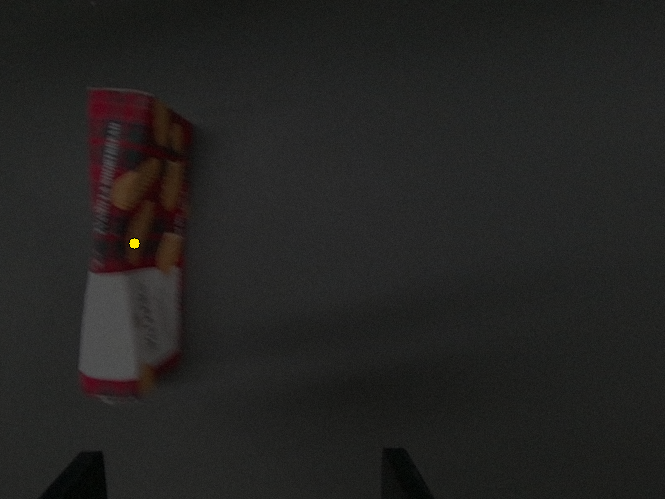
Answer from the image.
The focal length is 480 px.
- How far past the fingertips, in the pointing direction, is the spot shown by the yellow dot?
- About 18.9 cm along the axis.
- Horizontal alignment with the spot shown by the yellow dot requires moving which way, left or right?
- Pretty sure it's left.
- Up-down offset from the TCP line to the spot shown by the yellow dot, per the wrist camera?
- You need 6.3 cm up.
